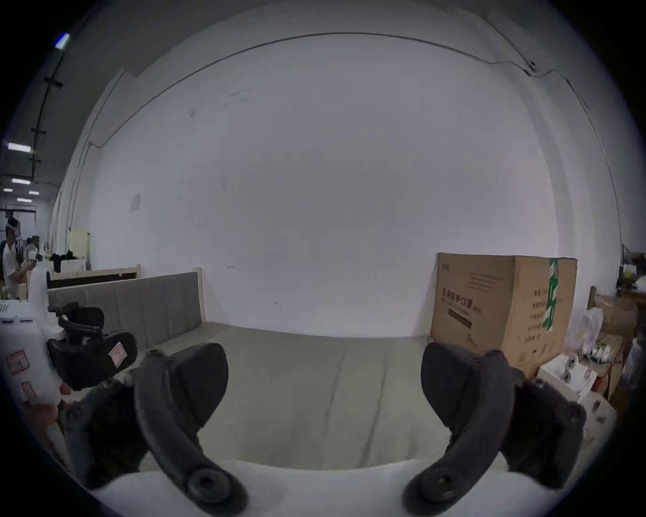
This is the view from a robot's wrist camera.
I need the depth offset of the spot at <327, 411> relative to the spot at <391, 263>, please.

-54 centimeters

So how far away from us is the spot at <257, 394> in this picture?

52 centimeters

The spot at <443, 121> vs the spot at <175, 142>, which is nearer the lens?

the spot at <443, 121>

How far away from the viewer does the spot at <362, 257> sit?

102 centimeters

